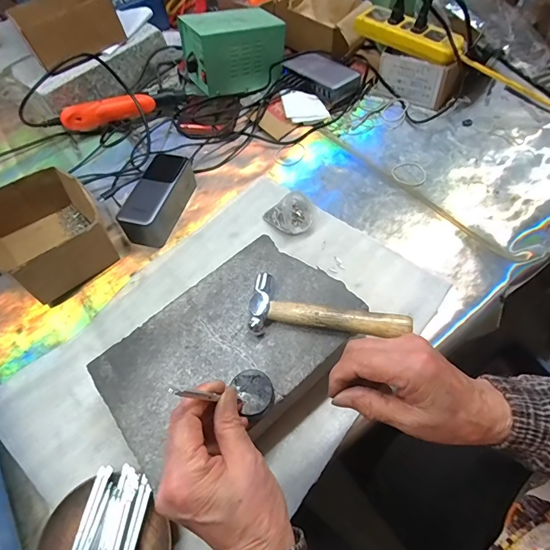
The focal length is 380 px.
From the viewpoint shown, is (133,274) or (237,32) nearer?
(133,274)

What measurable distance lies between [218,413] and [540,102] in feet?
2.16

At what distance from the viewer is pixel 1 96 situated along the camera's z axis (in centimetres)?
75.1

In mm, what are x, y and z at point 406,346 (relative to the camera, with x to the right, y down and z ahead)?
(94, 51, 266)

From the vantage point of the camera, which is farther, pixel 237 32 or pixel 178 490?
pixel 237 32

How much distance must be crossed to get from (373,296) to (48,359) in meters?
0.38

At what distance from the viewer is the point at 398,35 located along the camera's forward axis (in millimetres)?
593

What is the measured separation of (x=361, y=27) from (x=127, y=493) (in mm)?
739

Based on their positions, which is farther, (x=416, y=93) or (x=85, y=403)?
(x=416, y=93)

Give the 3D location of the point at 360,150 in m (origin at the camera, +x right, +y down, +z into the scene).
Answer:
(0.135, -0.196, 0.591)

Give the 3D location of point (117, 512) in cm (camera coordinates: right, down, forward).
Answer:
(-13.8, 20.7, 32.7)

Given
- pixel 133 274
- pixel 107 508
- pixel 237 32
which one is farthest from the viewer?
pixel 237 32

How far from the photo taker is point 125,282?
479 mm

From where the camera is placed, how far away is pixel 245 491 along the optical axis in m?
0.23

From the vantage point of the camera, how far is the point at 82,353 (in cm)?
42.9

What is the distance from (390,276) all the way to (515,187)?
0.808 feet

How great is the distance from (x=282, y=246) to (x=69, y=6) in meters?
0.52

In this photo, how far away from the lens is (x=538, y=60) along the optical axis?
653 millimetres

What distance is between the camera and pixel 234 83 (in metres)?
0.67

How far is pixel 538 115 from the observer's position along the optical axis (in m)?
0.59

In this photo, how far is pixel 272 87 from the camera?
2.181 feet

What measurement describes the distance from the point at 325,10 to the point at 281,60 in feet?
0.58

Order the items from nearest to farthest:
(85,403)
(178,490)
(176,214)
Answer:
(178,490) < (85,403) < (176,214)
